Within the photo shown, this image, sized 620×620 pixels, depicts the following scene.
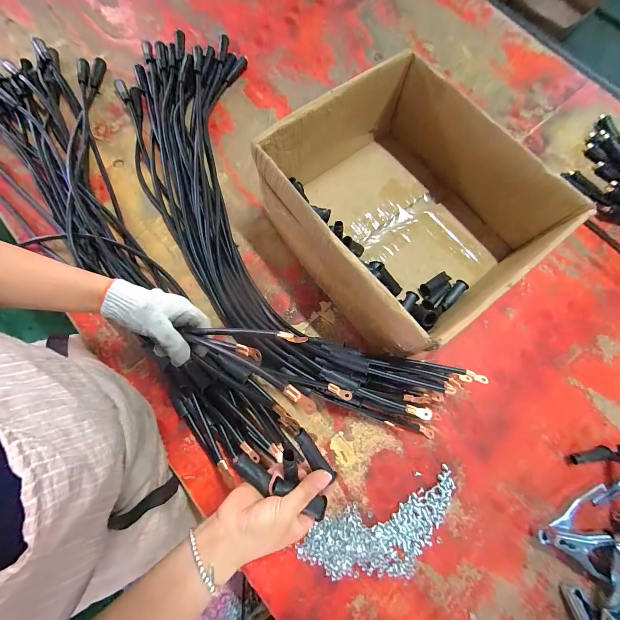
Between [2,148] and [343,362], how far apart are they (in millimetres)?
836

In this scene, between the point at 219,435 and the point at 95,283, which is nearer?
the point at 95,283

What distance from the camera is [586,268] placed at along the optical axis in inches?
22.94

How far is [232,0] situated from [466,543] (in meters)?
1.355

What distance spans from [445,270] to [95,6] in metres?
1.079

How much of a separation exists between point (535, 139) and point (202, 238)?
30.75 inches

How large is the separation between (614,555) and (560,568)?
0.083 meters

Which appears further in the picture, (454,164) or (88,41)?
(88,41)

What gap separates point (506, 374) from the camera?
527 mm

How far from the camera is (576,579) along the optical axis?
1.477 feet

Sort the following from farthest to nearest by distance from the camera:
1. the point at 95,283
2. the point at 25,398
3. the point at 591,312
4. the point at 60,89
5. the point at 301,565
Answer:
the point at 60,89
the point at 591,312
the point at 301,565
the point at 95,283
the point at 25,398

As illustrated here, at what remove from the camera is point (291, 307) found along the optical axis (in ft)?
1.770

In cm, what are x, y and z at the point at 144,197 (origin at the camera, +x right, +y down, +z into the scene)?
(-34.0, -23.2, 59.7)

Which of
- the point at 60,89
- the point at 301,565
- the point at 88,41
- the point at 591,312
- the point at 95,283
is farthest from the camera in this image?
the point at 88,41

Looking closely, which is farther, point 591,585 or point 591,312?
point 591,312

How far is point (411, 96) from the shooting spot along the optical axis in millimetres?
541

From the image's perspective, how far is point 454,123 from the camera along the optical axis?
0.544 metres

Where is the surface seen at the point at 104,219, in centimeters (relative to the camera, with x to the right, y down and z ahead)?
(-39.7, -17.5, 55.8)

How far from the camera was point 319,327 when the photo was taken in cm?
53.5

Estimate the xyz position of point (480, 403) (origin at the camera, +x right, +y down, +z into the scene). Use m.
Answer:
(0.302, 0.167, 0.515)

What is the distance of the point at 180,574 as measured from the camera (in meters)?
0.259

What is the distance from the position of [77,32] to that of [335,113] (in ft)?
2.335

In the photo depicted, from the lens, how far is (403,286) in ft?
1.745
